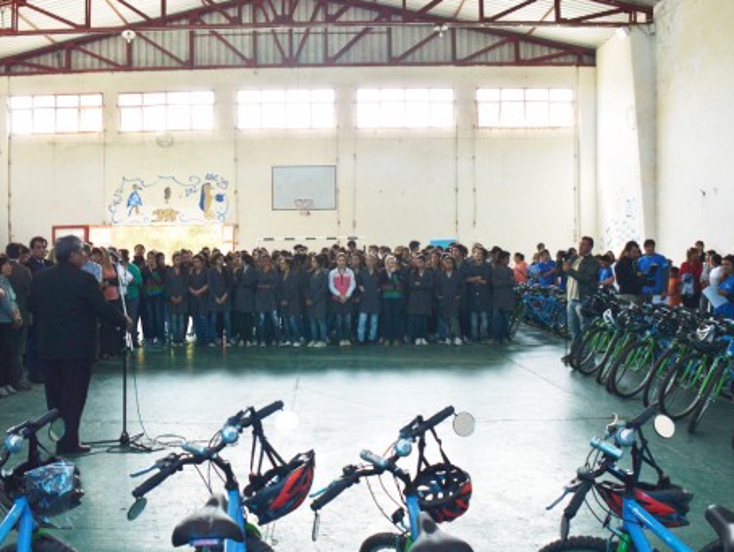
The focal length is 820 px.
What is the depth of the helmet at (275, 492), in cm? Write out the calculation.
Edges: (243, 502), (315, 467)
True size ~ 28.7 cm
Size in the image = sqrt((315 - 243)**2 + (502 - 467)**2) = 80 px
Depth = focal length * true size / size in the image = 820 * 28.7 / 80 = 294.2 cm
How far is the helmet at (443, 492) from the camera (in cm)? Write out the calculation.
Edges: (442, 462), (442, 522)
True size ~ 21.8 cm
Size in the image = 522 - 462 = 60 px
Depth = focal length * true size / size in the image = 820 * 21.8 / 60 = 297.9 cm
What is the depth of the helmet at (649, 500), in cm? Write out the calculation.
Edges: (597, 490), (692, 496)
True size ~ 32.9 cm
Size in the image = sqrt((692 - 597)**2 + (496 - 490)**2) = 95 px
Depth = focal length * true size / size in the image = 820 * 32.9 / 95 = 284.0 cm
